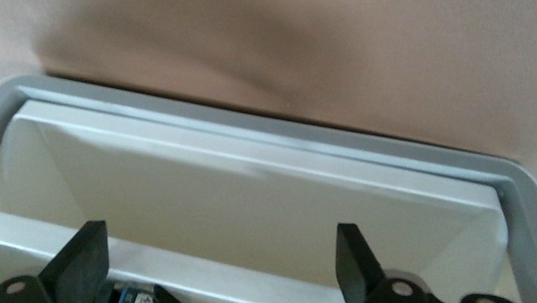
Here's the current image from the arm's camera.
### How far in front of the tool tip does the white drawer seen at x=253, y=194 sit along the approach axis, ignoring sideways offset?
Something like 0.062 m.

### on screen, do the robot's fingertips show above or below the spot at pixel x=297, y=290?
In the shot, the robot's fingertips are above the spot at pixel x=297, y=290.

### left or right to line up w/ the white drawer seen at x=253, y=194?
Should be right.

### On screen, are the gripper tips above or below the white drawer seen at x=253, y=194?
In the image, the gripper tips are below the white drawer seen at x=253, y=194.

